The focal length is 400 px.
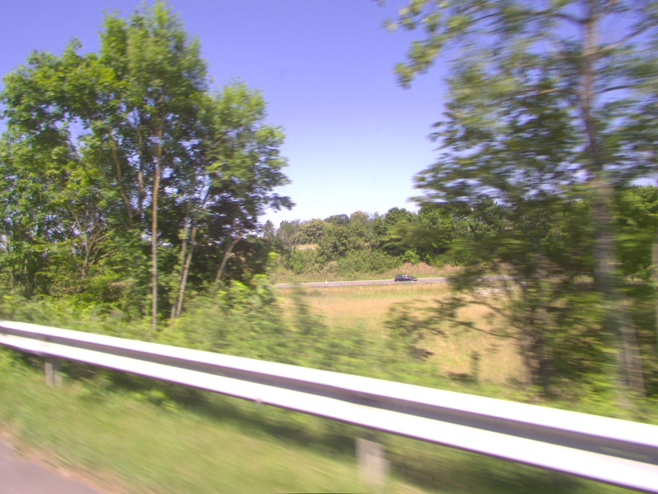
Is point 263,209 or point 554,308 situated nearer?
point 554,308

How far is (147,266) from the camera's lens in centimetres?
1225

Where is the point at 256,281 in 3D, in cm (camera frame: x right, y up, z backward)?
(-248, -114, -1359)

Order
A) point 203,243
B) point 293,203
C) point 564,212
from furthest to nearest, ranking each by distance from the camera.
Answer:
point 293,203 > point 203,243 > point 564,212

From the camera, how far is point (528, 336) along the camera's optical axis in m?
8.93

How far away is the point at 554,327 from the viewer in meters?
8.87

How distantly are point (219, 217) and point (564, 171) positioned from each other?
11.3 metres

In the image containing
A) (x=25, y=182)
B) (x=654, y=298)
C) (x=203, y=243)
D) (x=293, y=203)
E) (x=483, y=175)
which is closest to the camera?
(x=654, y=298)

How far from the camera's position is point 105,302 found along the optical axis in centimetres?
1700

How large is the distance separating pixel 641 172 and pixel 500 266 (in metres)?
2.85

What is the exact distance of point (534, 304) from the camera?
840 centimetres

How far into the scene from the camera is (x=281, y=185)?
48.3 feet

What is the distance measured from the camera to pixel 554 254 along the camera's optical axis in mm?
9949

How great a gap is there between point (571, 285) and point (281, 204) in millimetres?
10180

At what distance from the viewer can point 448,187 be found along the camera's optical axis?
9013mm

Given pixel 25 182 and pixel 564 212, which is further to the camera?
pixel 25 182

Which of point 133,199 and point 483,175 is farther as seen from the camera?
point 133,199

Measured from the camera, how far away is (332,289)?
72471mm

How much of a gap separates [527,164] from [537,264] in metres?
2.04

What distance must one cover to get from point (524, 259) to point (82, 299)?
54.4 ft

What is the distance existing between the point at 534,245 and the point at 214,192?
416 inches

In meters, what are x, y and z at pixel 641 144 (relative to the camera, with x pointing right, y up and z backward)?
(6.22, 1.96, -8.24)

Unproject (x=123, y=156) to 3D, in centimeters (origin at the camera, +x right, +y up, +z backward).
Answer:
(-672, 283, -1306)
